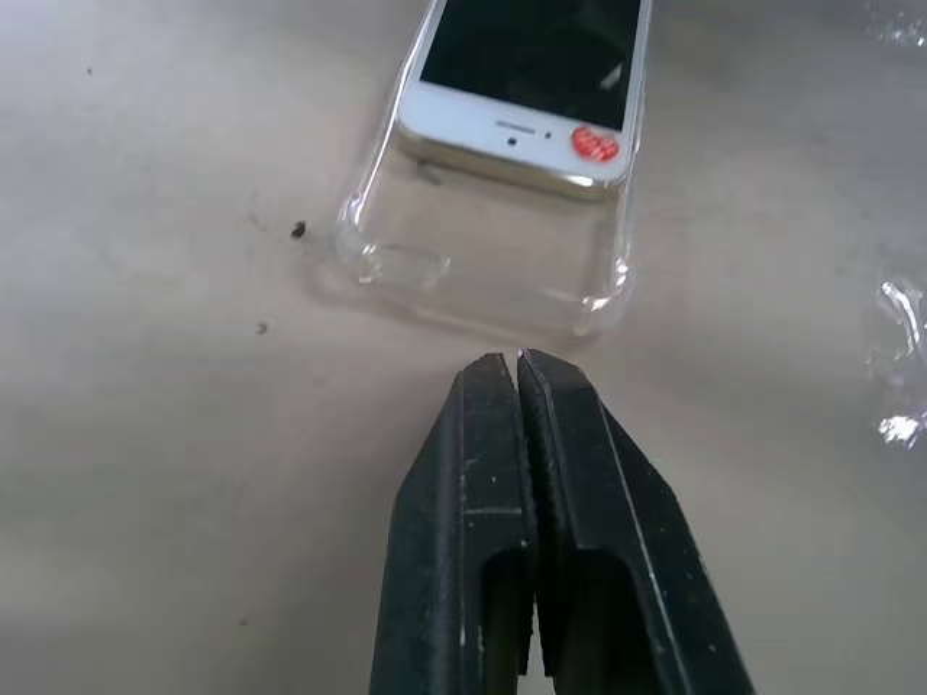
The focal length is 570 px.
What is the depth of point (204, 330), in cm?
10.4
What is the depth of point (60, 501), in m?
0.090
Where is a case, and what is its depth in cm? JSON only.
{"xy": [487, 259], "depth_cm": 11.5}
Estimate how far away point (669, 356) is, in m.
0.113
